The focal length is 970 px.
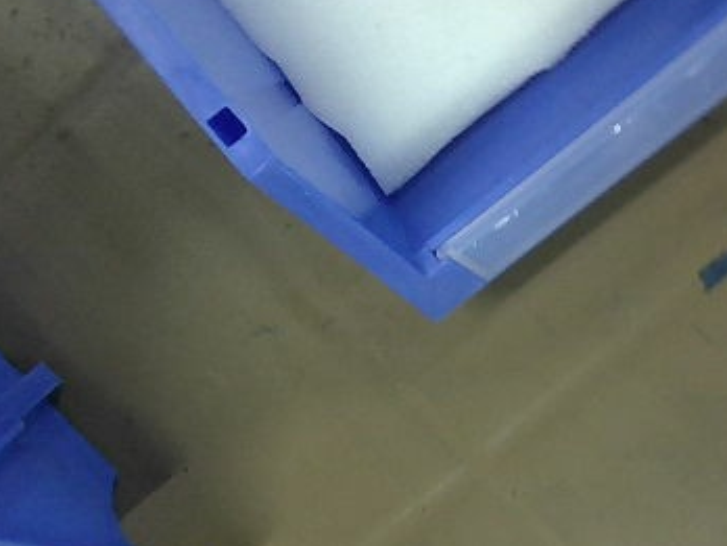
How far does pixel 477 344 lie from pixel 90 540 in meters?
0.187

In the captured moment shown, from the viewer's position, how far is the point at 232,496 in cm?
46.9

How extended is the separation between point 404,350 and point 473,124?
109 millimetres

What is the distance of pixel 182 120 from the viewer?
430mm

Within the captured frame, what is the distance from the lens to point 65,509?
40.5 cm

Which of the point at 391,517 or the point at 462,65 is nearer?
the point at 462,65

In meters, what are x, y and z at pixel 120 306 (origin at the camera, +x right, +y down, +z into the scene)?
(-0.112, 0.016, 0.451)

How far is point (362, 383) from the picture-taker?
451mm

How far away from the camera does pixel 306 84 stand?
1.327ft

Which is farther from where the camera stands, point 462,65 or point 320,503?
point 320,503

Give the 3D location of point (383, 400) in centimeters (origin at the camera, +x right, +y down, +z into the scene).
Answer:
(0.9, 6.0, 45.2)

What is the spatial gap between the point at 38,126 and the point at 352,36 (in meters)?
0.146

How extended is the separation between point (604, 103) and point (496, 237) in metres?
0.064

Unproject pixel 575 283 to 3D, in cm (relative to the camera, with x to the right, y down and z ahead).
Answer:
(9.6, 0.5, 43.3)

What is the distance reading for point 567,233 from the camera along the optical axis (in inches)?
16.85

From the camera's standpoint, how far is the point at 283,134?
329mm

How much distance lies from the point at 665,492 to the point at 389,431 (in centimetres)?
13.4

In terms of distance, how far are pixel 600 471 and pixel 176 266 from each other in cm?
22.0

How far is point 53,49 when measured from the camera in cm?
42.7

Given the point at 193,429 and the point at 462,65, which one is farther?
the point at 193,429

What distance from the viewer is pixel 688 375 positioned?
438 millimetres
